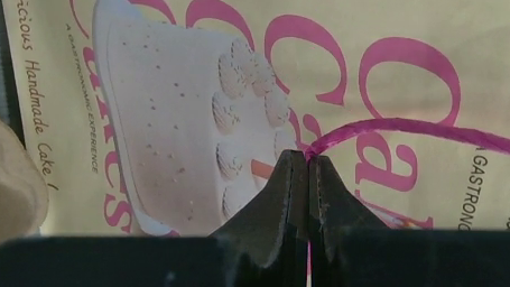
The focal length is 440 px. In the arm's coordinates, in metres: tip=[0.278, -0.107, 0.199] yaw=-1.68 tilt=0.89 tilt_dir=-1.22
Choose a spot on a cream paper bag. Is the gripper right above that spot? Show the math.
Cream paper bag: at (198, 28)
Spot straight below the gripper: (70, 27)
Offset right in the picture ≈ 0.004 m
Offset up in the picture ≈ 0.031 m
Picture right, in the arm's axes = (cos(yaw), sin(yaw)) = (cos(-1.68), sin(-1.68)) = (-0.109, -0.994)
Picture up, in the arm's axes = (-sin(yaw), cos(yaw)) = (0.994, -0.109)
Move = offset right · picture right + offset up · picture up = 0.004 · (-0.109, -0.994) + 0.031 · (0.994, -0.109) = (0.030, -0.007) m
Goal = tip + move = (0.278, -0.107) + (0.030, -0.007) = (0.308, -0.114) m
Length of the move = √(0.030² + (-0.007)²) = 0.031 m
Lined up (within 0.02 m)? 0.031 ≥ 0.02, so no
